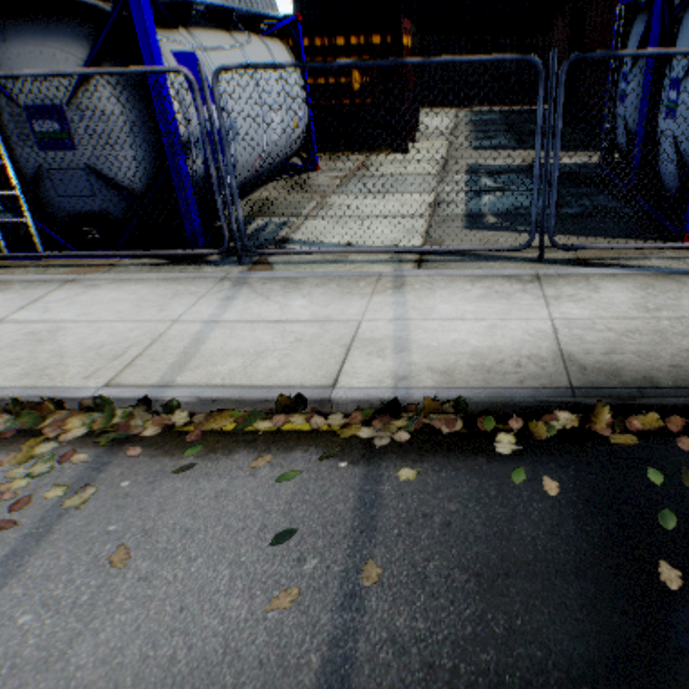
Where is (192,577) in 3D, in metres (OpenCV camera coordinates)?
(-0.81, 1.28, 3.20)

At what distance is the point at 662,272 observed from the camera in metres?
6.24

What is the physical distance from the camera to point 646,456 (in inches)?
143

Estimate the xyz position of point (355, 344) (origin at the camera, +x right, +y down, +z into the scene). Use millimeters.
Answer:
(126, 17, 5256)

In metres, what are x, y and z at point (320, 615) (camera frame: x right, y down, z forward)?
(-0.11, 1.37, 2.83)

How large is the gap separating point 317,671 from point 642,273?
5.59m

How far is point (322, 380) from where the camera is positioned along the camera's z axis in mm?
4693

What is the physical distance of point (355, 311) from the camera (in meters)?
5.97

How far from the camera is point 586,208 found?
9.15 m

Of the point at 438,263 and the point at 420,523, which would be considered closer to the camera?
the point at 420,523

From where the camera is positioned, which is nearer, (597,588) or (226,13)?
(597,588)

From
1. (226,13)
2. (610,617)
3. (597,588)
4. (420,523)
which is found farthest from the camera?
(226,13)

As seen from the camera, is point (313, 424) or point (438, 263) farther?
point (438, 263)

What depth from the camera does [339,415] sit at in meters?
4.46

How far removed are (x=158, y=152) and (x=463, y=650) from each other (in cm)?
713

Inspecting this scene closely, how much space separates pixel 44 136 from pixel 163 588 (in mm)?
6621

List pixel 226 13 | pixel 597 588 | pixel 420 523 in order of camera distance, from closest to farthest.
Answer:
pixel 597 588 < pixel 420 523 < pixel 226 13

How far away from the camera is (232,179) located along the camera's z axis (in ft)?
24.0

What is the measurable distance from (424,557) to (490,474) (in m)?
0.85

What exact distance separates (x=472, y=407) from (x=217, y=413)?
1974 millimetres

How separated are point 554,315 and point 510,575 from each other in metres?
3.18

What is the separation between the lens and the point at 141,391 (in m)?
4.85

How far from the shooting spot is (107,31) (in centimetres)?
730
